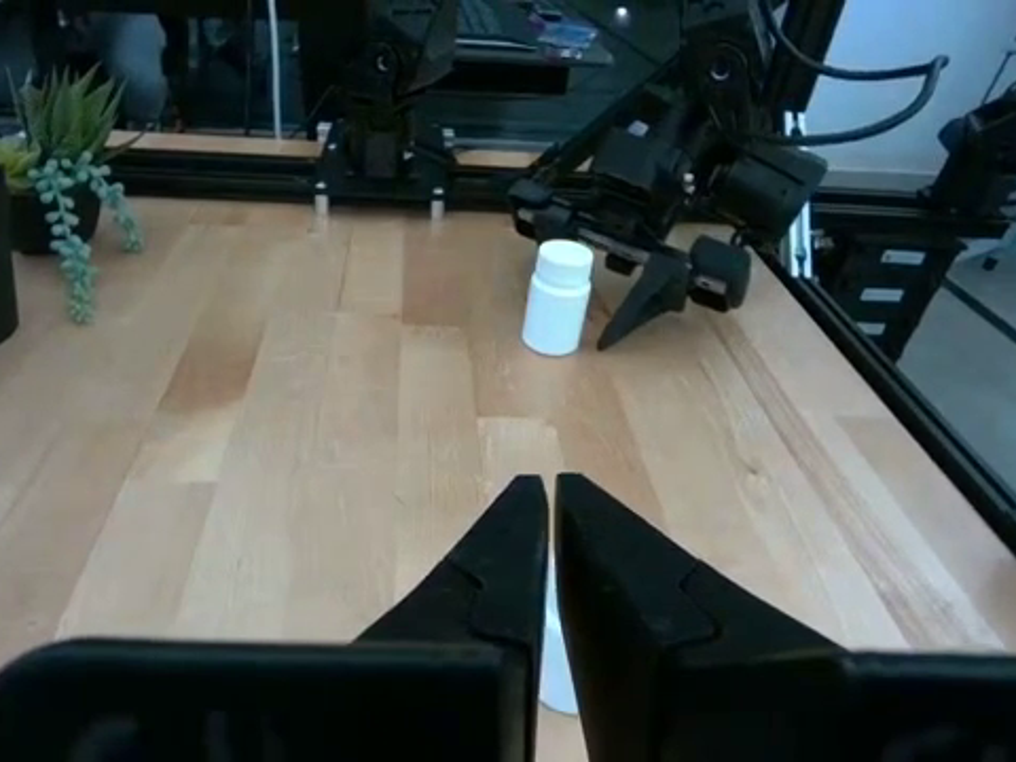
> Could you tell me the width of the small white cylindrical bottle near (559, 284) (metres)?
0.038
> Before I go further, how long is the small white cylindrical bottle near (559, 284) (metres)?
0.075
